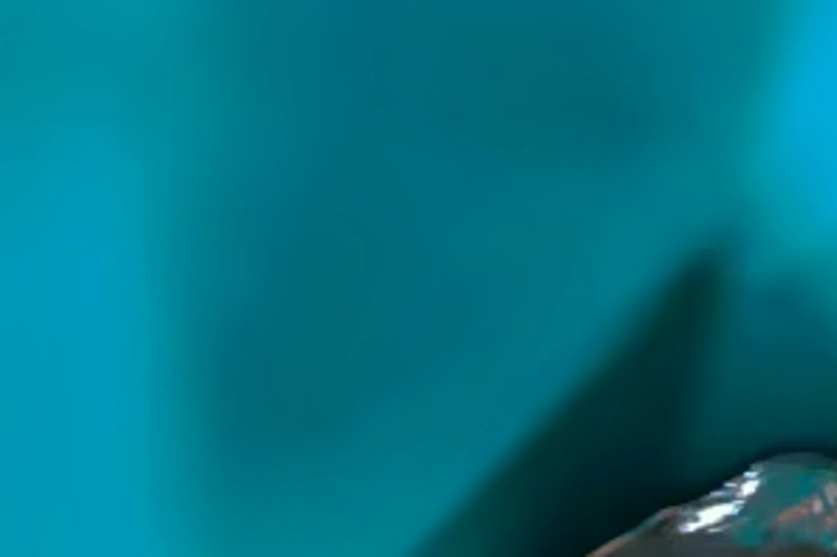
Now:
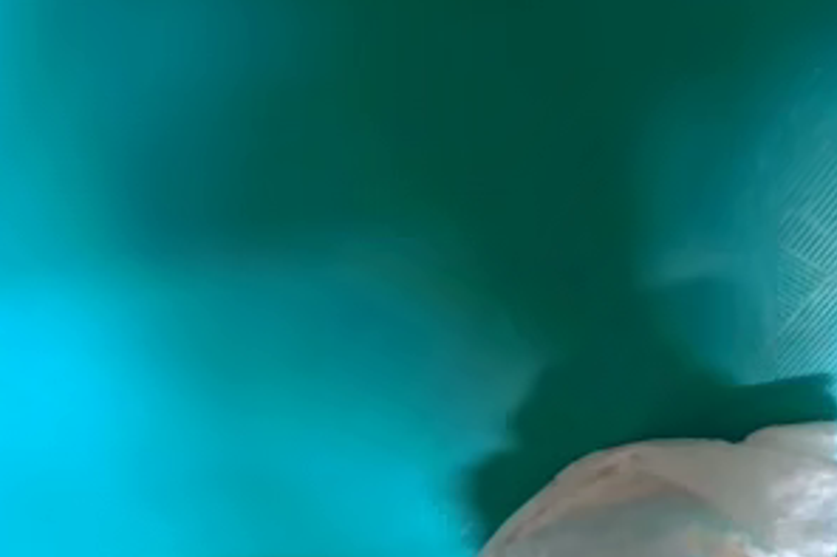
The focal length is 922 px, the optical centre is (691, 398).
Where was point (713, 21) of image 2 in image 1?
[573, 510]
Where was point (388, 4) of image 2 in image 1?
[461, 547]
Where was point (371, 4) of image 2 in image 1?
[455, 549]
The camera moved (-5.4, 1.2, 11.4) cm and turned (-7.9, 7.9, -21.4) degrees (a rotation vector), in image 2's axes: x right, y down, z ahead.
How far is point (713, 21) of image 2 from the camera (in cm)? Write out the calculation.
Same point in image 1: (573, 510)
Lens distortion: small
Without the rotation = (573, 510) rotated by (7.9, -7.9, 21.4) degrees = (434, 311)
Parallax in y = 311 − 21 = 290 px
Pixels from centre = 311 − 398 = -87 px
Depth = (focal length × move down − pixels from centre × move ahead) ÷ parallax = (922 × 1.2 − (-87) × 11.4) ÷ 290 = (1106.4 − (-991.8)) ÷ 290 = 2098.2 ÷ 290 = 7.2 cm
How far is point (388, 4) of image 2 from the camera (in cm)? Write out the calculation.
Same point in image 1: (461, 547)
Lens distortion: small
Without the rotation = (461, 547) rotated by (7.9, -7.9, 21.4) degrees = (308, 303)
Parallax in y = 303 − 4 = 299 px
Pixels from centre = 303 − 398 = -95 px
Depth = (focal length × move down − pixels from centre × move ahead) ÷ parallax = (922 × 1.2 − (-95) × 11.4) ÷ 299 = (1106.4 − (-1083)) ÷ 299 = 2189.4 ÷ 299 = 7.3 cm
